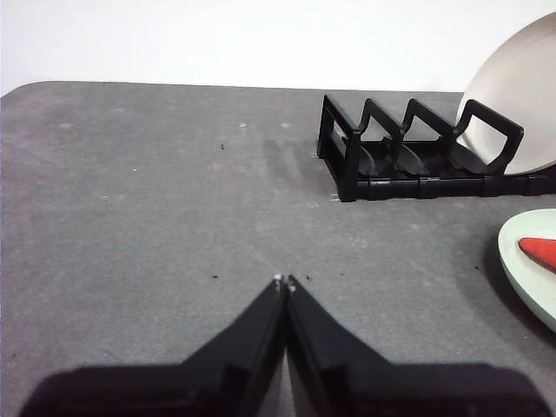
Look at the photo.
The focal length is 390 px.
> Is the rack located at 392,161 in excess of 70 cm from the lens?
No.
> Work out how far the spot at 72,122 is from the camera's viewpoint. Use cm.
About 55.1 cm.
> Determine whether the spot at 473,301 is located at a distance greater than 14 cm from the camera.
Yes.
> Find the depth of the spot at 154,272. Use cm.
About 30.7 cm.
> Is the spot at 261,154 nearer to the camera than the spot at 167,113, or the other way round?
The spot at 261,154.
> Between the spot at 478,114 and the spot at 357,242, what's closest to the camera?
The spot at 357,242.
